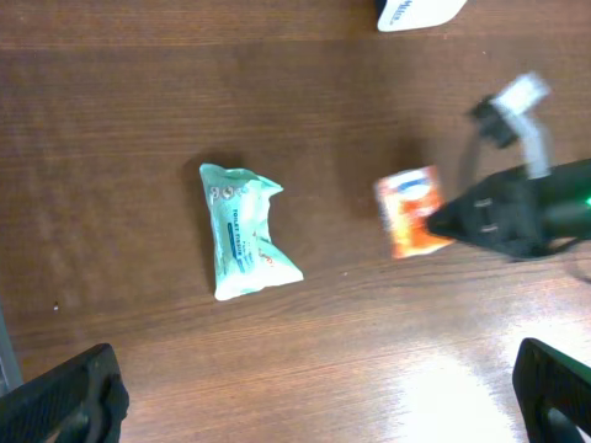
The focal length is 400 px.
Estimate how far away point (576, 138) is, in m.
0.47
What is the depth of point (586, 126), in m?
0.47
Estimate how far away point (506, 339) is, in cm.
46.1
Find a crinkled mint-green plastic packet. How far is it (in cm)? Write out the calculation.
Location: (254, 266)
Edge pixels: (244, 169), (259, 289)
Span in the image = sqrt((259 - 244)^2 + (289 - 169)^2) = 121 px
Real span: about 11.2 cm
Distance from the camera = focal length * real span / span in the image = 400 * 11.2 / 121 = 37.0 cm
